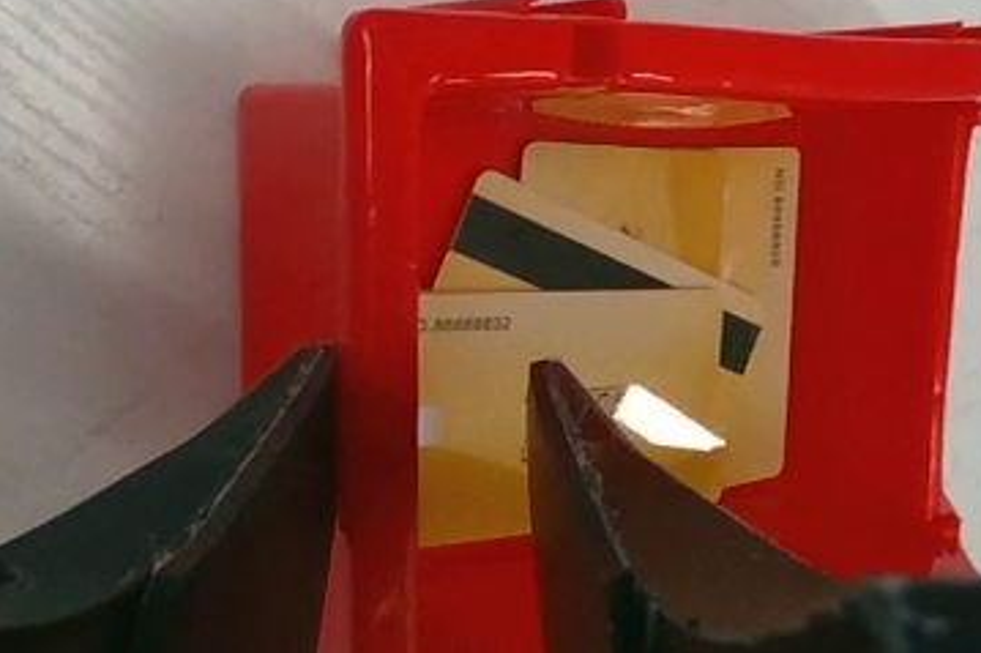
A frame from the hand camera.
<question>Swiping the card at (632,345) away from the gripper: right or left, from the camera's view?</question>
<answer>right</answer>
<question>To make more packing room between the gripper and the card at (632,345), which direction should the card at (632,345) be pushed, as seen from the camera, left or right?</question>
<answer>right</answer>
